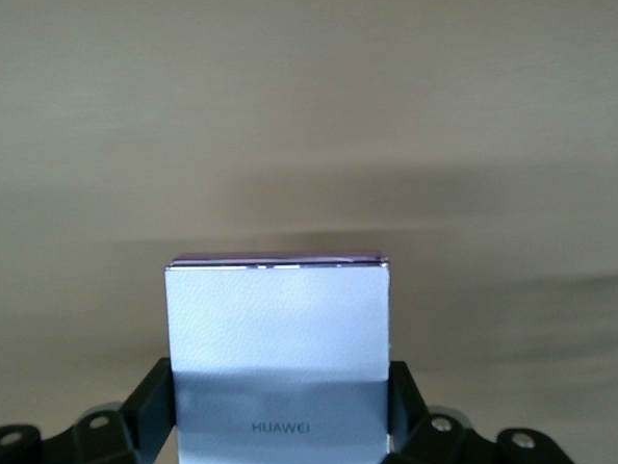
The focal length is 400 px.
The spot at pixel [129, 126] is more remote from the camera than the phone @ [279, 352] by 0.080 meters.
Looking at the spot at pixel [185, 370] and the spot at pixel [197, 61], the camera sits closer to the spot at pixel [185, 370].
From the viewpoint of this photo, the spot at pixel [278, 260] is 0.133 meters away.
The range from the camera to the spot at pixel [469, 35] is 0.213 meters.
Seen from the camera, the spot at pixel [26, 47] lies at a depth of 0.203 meters.
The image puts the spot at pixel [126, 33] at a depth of 0.204 meters.
